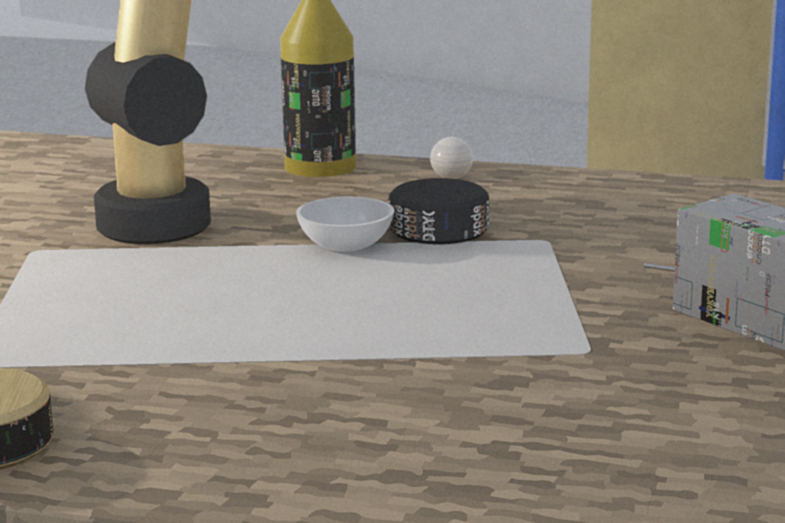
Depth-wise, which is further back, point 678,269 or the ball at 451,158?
ball at 451,158
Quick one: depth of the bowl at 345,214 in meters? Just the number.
1.35
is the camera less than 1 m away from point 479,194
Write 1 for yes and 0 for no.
0
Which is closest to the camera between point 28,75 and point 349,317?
point 349,317
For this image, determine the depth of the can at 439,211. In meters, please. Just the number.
1.31
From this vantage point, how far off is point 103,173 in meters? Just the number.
1.54
